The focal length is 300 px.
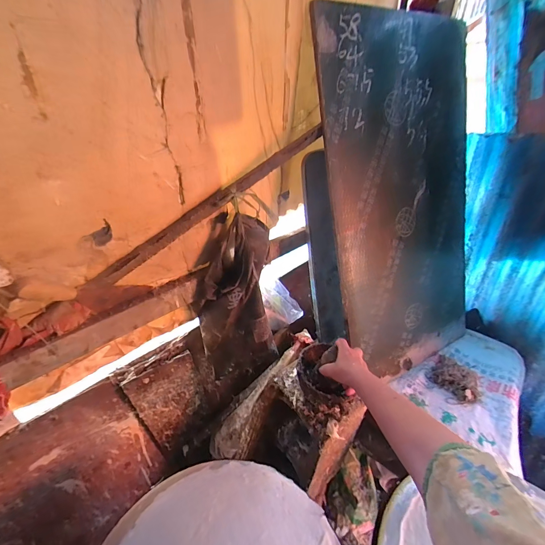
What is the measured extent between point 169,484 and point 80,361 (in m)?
0.274

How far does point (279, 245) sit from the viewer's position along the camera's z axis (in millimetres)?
761

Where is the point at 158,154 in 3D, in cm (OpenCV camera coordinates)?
(-17.5, -18.1, 45.6)

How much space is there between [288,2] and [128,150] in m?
0.403

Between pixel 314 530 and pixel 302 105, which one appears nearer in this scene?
pixel 314 530

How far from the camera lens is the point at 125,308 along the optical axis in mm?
529

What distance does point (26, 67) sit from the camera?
301 mm

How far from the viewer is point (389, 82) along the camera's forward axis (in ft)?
2.234

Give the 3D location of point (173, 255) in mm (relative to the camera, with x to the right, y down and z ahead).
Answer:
(-190, -33, 570)

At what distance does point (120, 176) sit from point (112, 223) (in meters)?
0.075

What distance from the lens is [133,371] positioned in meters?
0.631

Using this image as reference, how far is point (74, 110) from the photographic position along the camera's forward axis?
349 mm

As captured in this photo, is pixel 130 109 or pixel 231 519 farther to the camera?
pixel 231 519

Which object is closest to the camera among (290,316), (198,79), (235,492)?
(198,79)

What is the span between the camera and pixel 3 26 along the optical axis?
10.87 inches

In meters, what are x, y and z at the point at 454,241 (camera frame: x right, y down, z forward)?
(0.565, -0.097, 0.942)

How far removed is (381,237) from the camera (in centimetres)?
76.5

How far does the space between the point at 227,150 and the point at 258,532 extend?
0.628 m

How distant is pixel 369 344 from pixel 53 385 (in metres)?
0.697

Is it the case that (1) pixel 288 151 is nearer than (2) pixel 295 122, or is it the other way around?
(1) pixel 288 151

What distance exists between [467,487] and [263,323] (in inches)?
17.87

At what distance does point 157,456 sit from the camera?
2.681ft

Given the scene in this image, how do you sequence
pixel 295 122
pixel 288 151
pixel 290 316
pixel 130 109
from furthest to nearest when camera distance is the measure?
pixel 290 316
pixel 295 122
pixel 288 151
pixel 130 109
